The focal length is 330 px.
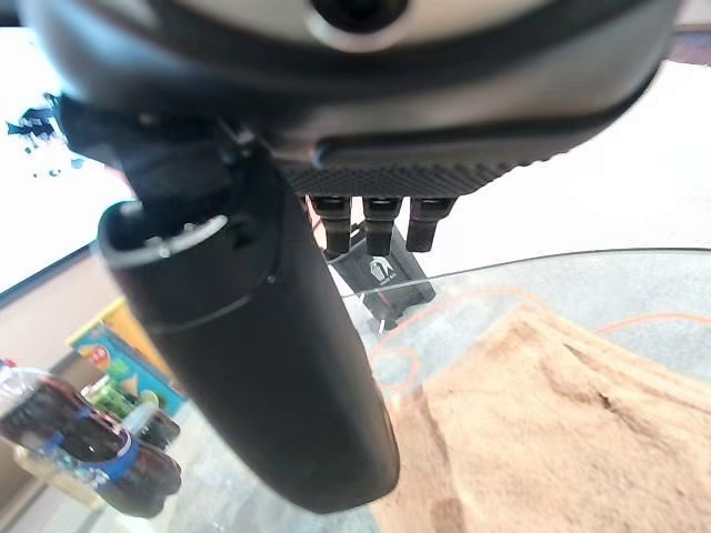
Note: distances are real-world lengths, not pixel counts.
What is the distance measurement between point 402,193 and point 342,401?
5.9cm

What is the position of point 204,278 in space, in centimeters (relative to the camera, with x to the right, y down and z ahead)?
(-3.0, 0.0, 6.6)

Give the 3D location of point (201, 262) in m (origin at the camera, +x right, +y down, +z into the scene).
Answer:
(-0.030, -0.003, 0.065)

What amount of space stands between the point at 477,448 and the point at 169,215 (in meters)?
0.234

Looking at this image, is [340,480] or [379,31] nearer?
[379,31]

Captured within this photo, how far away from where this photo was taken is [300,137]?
0.059 metres

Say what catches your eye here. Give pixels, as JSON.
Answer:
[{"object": "cloth", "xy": [554, 433]}]

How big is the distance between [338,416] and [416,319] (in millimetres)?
324

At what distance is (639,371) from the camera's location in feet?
0.704

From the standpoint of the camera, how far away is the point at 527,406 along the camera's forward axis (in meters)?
0.229

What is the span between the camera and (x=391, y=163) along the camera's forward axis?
0.067 metres

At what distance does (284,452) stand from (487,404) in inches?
7.86

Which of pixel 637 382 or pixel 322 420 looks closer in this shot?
pixel 322 420

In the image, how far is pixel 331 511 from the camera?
4.32 inches

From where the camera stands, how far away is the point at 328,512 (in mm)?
109

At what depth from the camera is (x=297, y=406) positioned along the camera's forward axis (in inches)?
3.37

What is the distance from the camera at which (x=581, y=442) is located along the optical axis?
192mm

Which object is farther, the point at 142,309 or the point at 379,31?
the point at 142,309
